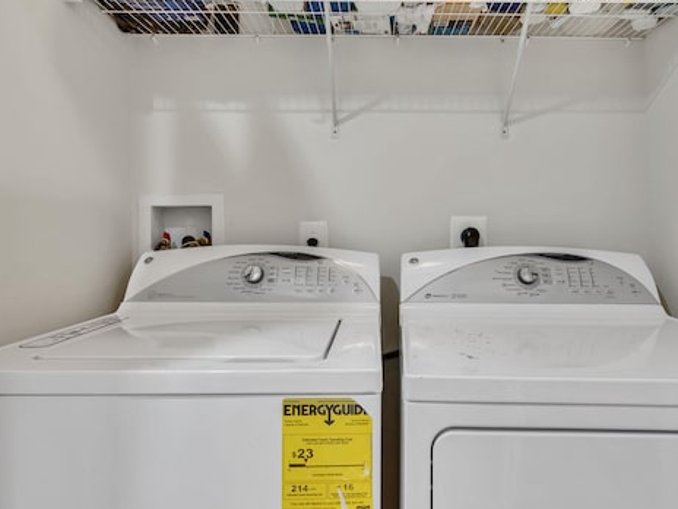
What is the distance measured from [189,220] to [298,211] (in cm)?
37

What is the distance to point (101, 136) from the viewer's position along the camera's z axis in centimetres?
147

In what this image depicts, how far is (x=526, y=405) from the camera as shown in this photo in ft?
2.39

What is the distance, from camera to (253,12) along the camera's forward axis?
4.68ft

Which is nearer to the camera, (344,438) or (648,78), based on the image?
(344,438)

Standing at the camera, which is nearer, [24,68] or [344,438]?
[344,438]

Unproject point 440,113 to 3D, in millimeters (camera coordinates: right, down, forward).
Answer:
(335, -464, 1563)

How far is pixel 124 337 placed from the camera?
1.08 meters

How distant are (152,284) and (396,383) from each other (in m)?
0.79

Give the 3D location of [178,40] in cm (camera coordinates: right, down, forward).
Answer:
(-52, -70, 162)

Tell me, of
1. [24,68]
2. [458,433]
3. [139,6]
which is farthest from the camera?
[139,6]

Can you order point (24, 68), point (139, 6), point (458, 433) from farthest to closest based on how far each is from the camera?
1. point (139, 6)
2. point (24, 68)
3. point (458, 433)

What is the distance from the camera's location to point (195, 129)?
5.38 ft

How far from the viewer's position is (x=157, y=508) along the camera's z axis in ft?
2.60

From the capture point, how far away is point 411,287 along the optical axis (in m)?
1.36

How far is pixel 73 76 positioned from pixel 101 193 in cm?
32

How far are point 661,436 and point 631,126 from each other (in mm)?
1158

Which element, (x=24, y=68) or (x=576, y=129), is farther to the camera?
(x=576, y=129)

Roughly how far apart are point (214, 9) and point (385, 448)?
54.2 inches

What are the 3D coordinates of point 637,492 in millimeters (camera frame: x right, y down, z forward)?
(452, 359, 712)

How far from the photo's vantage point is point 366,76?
1.57 metres

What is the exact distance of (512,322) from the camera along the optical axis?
1.19 metres

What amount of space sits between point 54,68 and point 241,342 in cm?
86
